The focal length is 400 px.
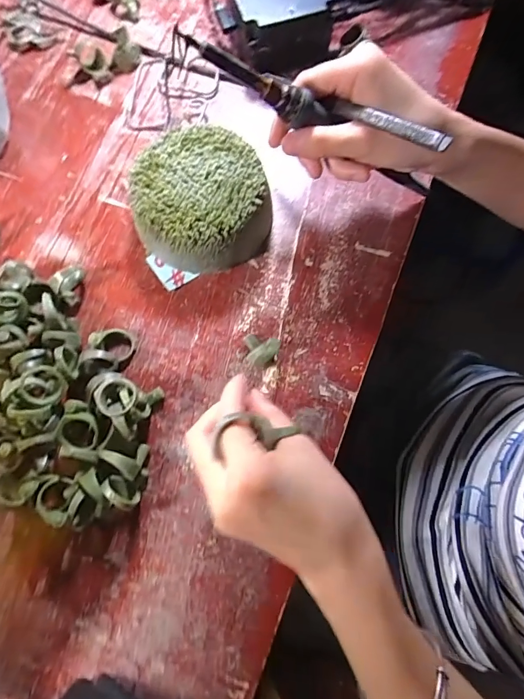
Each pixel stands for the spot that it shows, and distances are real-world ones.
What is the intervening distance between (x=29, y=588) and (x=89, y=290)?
214 mm

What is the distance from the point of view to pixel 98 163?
349 mm

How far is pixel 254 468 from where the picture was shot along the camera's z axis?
0.197 meters

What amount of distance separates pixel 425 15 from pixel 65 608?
22.78 inches

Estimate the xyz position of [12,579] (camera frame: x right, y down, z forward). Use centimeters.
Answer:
(-16.6, 15.3, 26.5)

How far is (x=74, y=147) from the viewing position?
0.352m

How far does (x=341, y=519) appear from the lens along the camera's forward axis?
20.5 cm

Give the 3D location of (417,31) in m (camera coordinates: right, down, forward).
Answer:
(0.149, -0.306, 0.382)

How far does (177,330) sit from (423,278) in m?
0.817

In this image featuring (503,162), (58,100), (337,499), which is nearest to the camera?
(337,499)

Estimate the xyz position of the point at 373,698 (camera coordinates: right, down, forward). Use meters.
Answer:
(0.063, 0.196, 0.224)

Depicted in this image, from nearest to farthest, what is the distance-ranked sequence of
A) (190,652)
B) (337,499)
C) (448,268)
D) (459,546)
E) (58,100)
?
(337,499)
(190,652)
(459,546)
(58,100)
(448,268)

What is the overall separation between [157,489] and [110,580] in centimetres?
6.4

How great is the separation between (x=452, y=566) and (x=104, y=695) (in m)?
0.271

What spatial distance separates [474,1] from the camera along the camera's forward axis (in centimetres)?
37.9

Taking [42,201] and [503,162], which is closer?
[503,162]

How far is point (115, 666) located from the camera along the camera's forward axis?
251 millimetres

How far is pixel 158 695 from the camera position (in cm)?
24.7

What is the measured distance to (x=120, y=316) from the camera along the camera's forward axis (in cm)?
31.1

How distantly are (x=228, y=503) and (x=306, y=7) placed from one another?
1.253ft

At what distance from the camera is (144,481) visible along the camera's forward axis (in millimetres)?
280

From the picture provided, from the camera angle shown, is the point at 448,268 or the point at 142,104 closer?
the point at 142,104

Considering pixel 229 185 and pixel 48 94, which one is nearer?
pixel 229 185
